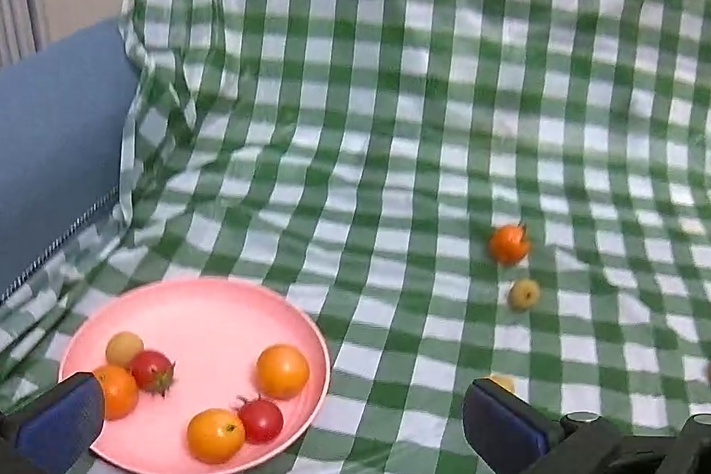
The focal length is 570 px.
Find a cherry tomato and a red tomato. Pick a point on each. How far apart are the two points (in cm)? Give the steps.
Cherry tomato: at (152, 368), depth ≈ 38.9 cm
Red tomato: at (262, 416), depth ≈ 35.3 cm
Difference across the image ≈ 8.2 cm
Depth difference = 38.9 − 35.3 = 3.6 cm
Distance = √(difference across the image² + depth difference²) = √(8.2² + 3.6²) = 9.0 cm
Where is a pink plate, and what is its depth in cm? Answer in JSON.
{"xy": [212, 326], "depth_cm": 45.0}
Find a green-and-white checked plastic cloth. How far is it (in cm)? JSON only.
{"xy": [403, 43], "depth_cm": 64.9}
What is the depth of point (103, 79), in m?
0.562
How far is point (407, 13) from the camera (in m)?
0.638
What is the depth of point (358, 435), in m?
0.375
